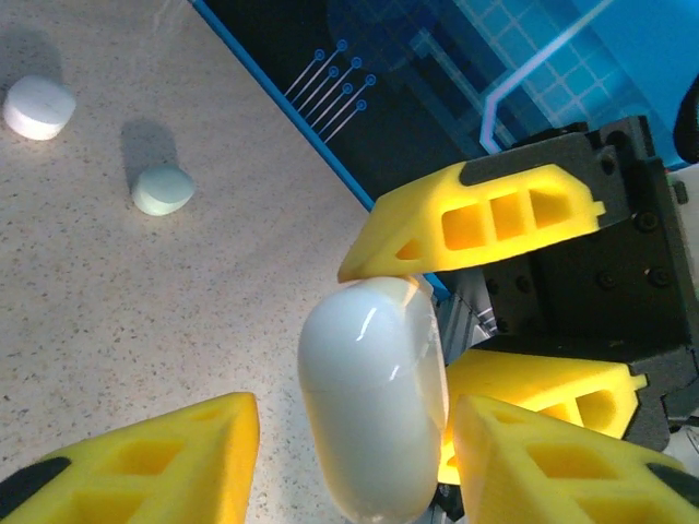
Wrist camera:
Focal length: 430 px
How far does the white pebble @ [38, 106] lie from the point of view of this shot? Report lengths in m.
0.331 meters
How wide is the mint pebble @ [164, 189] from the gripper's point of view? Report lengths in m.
0.054 meters
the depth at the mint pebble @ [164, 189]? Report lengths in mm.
378 millimeters
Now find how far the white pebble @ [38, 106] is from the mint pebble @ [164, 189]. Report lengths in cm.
10.9 centimeters
